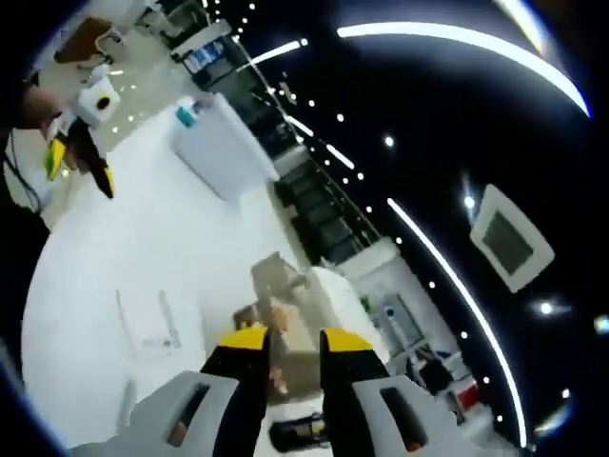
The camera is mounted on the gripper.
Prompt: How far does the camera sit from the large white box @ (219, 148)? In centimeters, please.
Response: 61.6 centimeters

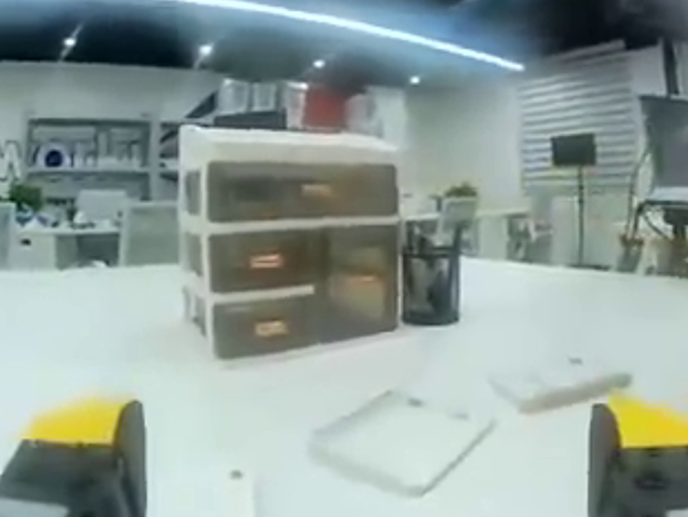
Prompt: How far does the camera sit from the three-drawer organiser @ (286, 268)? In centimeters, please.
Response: 48.6 centimeters

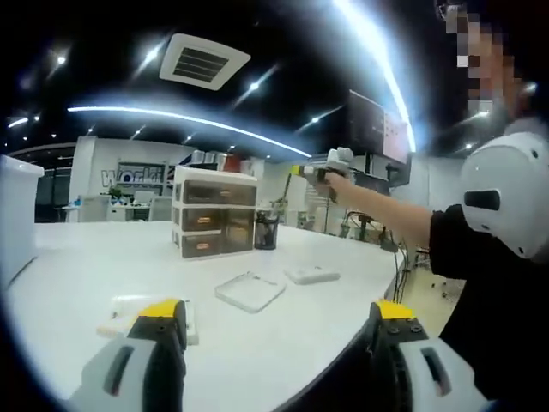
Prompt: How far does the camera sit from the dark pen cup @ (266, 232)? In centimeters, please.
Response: 62.6 centimeters

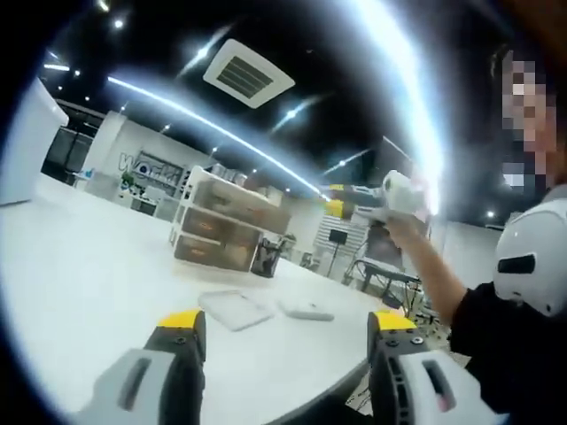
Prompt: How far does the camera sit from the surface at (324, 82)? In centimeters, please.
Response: 177.7 centimeters

